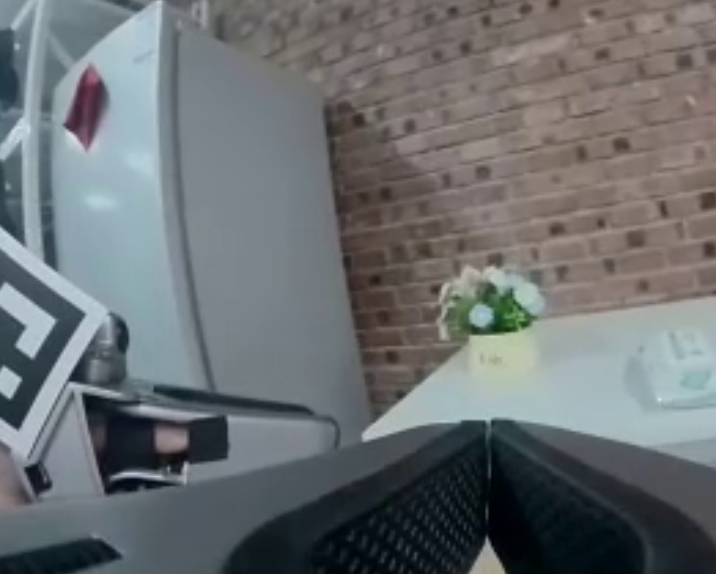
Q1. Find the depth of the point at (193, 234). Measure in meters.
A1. 0.79

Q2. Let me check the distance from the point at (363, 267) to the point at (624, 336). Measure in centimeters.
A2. 75

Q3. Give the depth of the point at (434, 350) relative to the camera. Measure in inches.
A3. 45

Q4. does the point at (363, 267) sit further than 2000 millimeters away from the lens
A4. No.

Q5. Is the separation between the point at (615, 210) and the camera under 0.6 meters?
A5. No.

